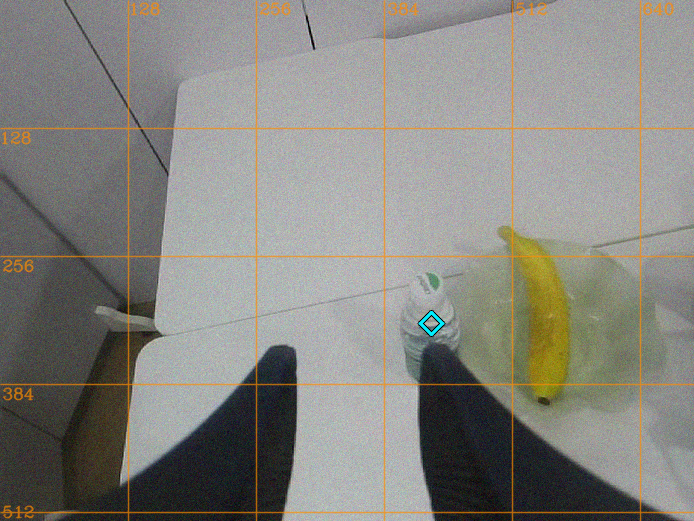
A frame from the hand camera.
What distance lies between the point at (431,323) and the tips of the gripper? 39.5 centimetres away.
